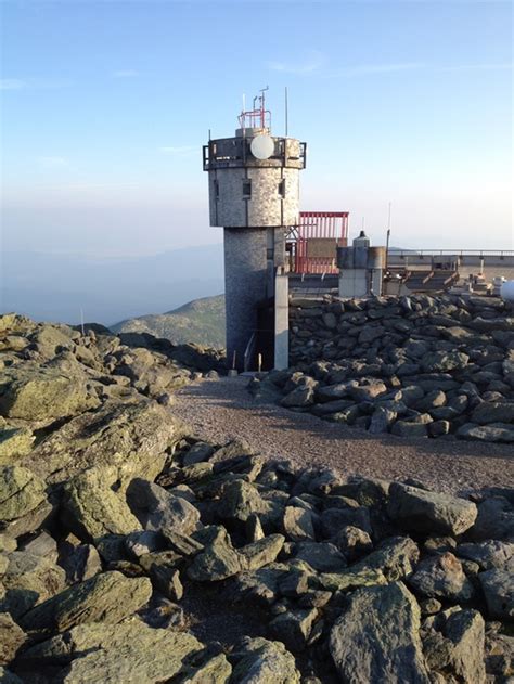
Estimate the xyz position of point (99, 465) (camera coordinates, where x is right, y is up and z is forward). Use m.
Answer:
(-3.44, -2.70, 13.77)

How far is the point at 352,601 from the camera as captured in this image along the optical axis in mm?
8812

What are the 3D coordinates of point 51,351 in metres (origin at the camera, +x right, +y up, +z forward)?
(-7.86, -0.37, 24.12)

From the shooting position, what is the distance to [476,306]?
24484 millimetres

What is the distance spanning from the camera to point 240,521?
12.2 metres

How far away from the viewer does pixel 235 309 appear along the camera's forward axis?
33.7m

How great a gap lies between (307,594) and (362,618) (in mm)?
999

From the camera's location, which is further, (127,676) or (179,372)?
(179,372)

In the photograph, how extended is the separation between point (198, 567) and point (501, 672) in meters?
4.58

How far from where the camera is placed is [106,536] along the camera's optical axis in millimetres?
11086

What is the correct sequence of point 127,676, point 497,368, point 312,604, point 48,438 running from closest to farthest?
point 127,676 → point 312,604 → point 48,438 → point 497,368

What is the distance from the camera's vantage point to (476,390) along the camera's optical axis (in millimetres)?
18719

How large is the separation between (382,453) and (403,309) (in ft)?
33.7

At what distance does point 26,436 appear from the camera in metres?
13.7

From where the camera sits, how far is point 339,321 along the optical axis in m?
27.0

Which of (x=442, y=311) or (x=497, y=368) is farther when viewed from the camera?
(x=442, y=311)

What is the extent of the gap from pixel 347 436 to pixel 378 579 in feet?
25.5

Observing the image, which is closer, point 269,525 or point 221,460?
point 269,525

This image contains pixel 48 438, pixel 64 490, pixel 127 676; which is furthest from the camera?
pixel 48 438

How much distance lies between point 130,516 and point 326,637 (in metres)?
4.75

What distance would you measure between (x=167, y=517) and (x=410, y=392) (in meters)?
9.70

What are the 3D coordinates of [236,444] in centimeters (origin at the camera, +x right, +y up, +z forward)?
(-52, -266, 1627)

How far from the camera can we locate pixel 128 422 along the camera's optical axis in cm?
1545
